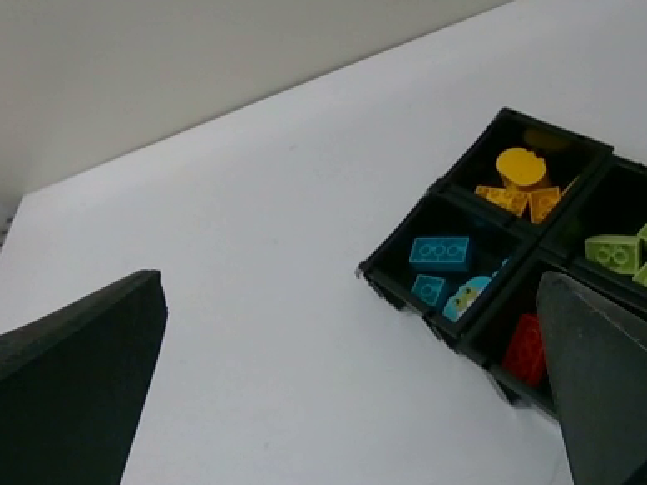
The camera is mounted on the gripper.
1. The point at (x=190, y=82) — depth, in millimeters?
about 1046 millimeters
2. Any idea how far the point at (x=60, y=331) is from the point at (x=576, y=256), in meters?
about 0.518 meters
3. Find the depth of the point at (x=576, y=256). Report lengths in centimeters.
about 55.5 centimeters
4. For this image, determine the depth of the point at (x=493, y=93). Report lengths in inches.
about 32.8 inches
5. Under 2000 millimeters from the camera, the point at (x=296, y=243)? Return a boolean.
true
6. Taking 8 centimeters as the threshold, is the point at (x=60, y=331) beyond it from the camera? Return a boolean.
true
